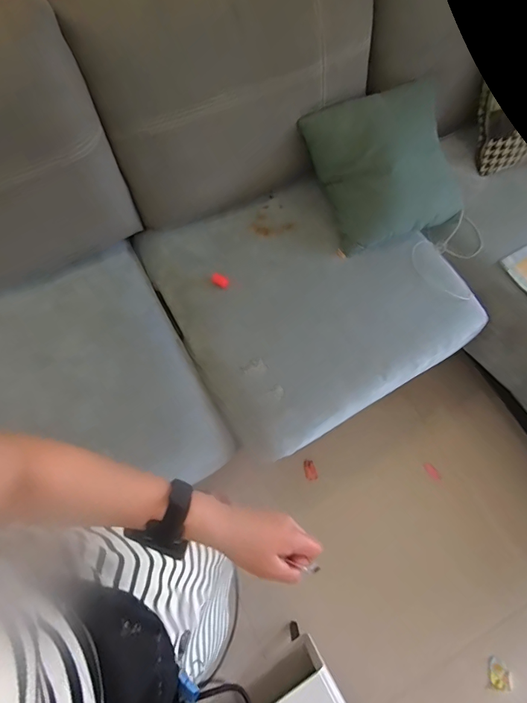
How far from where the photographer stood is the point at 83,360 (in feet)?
3.039

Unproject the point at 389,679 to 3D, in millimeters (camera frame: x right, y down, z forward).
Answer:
(355, 923, 1127)

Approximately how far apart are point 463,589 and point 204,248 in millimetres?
1270

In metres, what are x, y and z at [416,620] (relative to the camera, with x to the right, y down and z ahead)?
(0.462, 0.809, 1.207)

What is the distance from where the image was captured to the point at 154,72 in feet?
3.156

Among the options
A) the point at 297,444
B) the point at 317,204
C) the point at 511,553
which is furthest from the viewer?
the point at 511,553

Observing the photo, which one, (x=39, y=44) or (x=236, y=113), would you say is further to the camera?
(x=236, y=113)

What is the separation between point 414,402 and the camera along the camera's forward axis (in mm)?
1513

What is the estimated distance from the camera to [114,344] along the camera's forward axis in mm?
931

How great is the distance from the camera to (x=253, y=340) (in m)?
0.959

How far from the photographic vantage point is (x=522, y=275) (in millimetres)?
1101

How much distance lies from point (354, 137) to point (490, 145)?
50.4cm

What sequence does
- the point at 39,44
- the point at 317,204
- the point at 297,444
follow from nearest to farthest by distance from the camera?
the point at 39,44 < the point at 297,444 < the point at 317,204

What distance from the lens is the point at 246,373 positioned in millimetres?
952

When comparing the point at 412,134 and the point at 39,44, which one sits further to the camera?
the point at 412,134

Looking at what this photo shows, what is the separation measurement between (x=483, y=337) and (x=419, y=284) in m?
0.282

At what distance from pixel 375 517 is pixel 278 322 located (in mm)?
882

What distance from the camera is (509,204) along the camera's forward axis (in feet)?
4.044

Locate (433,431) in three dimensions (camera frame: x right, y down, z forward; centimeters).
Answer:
(62.4, 29.4, 147.5)

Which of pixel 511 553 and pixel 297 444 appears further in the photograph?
pixel 511 553

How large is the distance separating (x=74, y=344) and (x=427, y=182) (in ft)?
3.311

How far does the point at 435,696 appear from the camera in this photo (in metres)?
1.087

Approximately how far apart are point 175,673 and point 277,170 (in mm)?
1069
